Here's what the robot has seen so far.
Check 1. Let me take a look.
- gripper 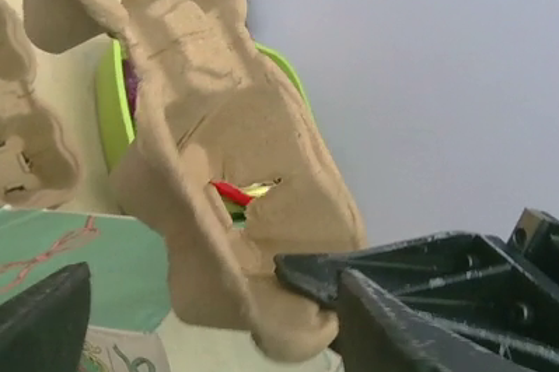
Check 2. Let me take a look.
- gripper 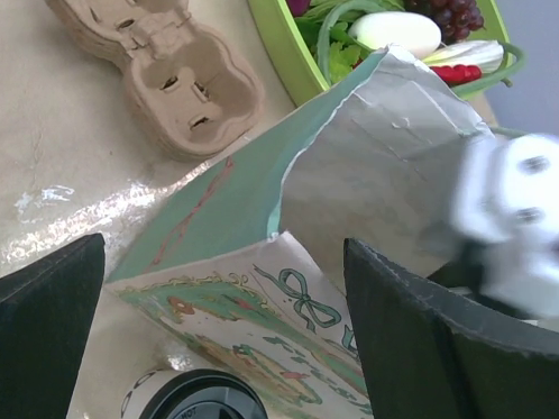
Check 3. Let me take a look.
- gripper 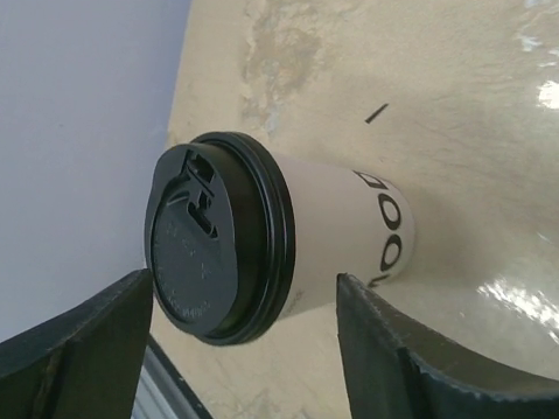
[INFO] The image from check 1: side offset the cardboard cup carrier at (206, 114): 0.004 m to the left
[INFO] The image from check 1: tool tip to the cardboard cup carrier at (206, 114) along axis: 0.074 m
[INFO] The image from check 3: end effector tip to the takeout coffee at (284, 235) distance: 0.026 m
